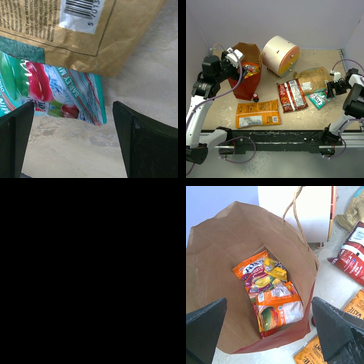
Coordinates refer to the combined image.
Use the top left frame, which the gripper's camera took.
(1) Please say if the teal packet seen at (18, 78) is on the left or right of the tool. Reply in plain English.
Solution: That's left.
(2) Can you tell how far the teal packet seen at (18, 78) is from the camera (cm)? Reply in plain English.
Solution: Somewhere near 13.0 cm.
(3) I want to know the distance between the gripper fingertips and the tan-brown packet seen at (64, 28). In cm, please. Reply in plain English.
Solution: About 7.9 cm.
